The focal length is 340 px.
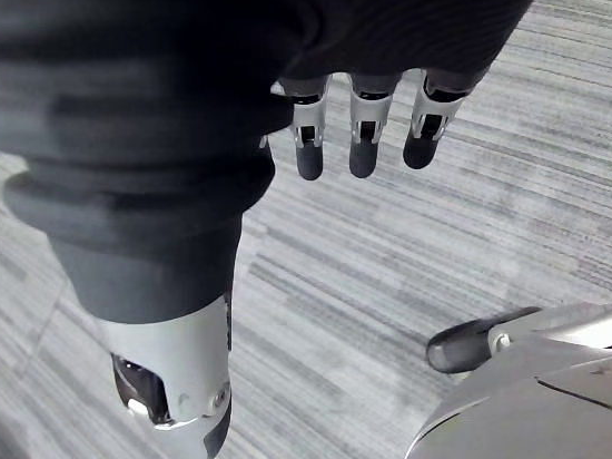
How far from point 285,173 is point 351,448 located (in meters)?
0.53

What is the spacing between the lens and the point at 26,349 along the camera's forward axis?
0.86m

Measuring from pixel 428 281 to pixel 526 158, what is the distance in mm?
255

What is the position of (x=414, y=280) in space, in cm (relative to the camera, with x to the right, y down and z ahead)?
(18.8, 8.8, 57.7)

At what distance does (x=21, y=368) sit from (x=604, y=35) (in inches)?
56.07

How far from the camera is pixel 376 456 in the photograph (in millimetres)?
532

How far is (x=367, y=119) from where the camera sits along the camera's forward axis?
0.507 ft

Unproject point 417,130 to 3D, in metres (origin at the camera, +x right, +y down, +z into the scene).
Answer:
(0.052, -0.045, 0.157)

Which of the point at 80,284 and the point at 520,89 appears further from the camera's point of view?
the point at 520,89

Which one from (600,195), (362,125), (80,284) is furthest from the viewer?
(600,195)

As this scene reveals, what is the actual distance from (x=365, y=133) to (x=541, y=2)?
683 mm

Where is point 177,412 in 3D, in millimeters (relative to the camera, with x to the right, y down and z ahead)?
(-30, 42, 76)

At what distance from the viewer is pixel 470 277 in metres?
0.55

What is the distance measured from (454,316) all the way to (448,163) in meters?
0.27

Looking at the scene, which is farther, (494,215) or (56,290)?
(56,290)

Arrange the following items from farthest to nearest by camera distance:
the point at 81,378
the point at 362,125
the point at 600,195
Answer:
the point at 81,378, the point at 600,195, the point at 362,125

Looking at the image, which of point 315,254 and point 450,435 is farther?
point 315,254

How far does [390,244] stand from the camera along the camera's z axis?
605 millimetres

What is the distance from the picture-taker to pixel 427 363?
0.54m

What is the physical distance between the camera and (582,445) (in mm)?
127

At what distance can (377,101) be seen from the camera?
0.464 feet

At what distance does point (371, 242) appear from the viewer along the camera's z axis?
618mm

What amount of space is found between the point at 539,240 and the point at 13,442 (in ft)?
4.06
